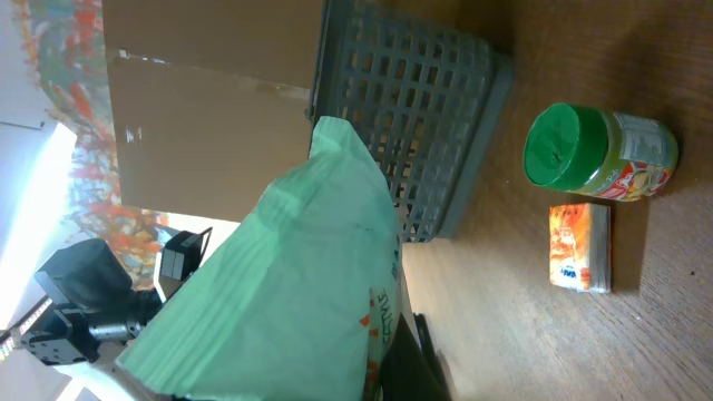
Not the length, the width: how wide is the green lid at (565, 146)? 6.2 cm.
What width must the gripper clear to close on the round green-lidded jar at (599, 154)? 6.2 cm.
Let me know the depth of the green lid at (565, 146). 26.5 cm.
